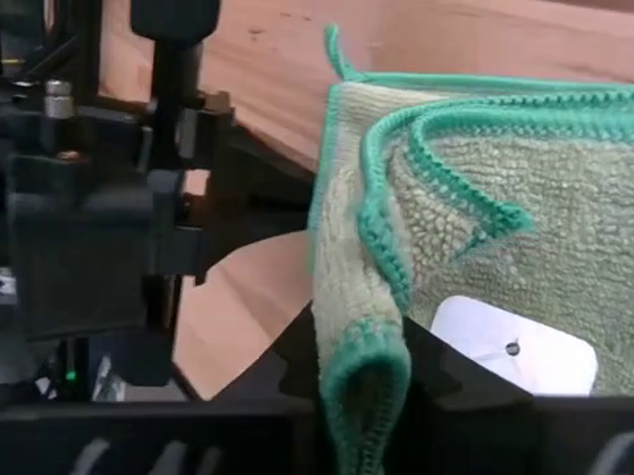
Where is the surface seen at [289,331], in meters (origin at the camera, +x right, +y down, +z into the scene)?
(-0.005, 0.018, 0.082)

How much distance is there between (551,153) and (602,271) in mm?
40

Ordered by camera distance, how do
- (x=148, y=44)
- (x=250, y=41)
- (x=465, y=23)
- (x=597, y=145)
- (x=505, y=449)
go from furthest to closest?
(x=148, y=44)
(x=250, y=41)
(x=465, y=23)
(x=597, y=145)
(x=505, y=449)

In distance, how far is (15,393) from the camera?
0.530 meters

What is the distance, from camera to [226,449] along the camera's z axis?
0.036 m

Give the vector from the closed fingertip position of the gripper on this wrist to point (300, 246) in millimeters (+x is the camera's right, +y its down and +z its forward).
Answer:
(-17, -14, 130)

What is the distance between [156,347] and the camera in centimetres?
17.4

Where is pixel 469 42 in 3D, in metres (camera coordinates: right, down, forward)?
(0.057, -0.073, 0.162)

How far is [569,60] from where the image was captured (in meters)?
0.141

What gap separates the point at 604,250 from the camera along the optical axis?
13.2 cm

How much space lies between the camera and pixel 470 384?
0.203ft

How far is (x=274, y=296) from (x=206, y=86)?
0.146m

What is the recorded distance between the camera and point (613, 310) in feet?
0.436

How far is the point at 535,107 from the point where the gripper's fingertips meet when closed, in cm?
9.4

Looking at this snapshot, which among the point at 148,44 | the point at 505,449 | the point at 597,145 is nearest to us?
the point at 505,449

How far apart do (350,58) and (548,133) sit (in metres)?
0.099

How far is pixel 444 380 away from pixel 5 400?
0.634 m

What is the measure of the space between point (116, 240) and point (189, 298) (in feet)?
0.716

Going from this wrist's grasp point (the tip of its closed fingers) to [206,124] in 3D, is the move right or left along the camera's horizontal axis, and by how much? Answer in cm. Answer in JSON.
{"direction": "left", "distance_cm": 4.8}

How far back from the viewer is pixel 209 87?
28.2 centimetres

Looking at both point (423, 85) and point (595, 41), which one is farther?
point (423, 85)

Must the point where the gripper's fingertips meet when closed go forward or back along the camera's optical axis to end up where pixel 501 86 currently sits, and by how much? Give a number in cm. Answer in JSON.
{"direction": "forward", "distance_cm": 4.4}

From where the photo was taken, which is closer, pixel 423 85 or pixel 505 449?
pixel 505 449

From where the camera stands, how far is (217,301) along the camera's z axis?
307mm

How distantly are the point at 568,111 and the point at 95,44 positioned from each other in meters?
0.415

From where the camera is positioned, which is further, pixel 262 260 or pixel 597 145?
pixel 262 260

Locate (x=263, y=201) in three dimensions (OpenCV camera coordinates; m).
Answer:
(-0.022, -0.015, 0.176)
